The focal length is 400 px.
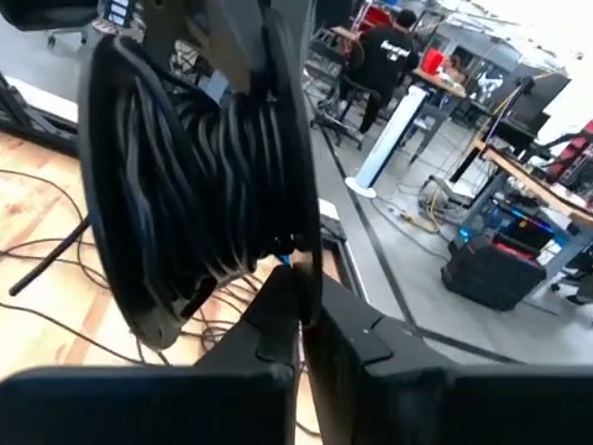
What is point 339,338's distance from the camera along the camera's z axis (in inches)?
2.76

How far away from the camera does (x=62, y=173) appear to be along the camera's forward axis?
50.2cm

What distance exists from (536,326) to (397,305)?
122.2 centimetres

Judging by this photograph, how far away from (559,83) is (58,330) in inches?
150.56

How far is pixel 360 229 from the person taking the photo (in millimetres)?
2798

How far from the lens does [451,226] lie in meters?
3.57

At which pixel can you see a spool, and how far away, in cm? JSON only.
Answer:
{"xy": [200, 210], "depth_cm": 9.3}

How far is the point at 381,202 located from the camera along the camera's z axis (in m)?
3.39

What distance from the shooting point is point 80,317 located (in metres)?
0.35

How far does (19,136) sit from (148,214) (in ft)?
1.86

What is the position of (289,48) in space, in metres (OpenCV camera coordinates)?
(-0.002, -0.039, 0.090)

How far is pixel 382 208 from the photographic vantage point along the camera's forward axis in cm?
327.7

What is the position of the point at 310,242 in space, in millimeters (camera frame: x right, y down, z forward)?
(3, 4, 86)

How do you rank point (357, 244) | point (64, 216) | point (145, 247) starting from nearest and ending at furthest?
point (145, 247) < point (64, 216) < point (357, 244)

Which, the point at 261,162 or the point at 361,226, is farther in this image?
the point at 361,226

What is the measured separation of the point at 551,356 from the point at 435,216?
4.710ft

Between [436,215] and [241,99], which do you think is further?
[436,215]

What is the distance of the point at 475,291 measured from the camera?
2639 millimetres
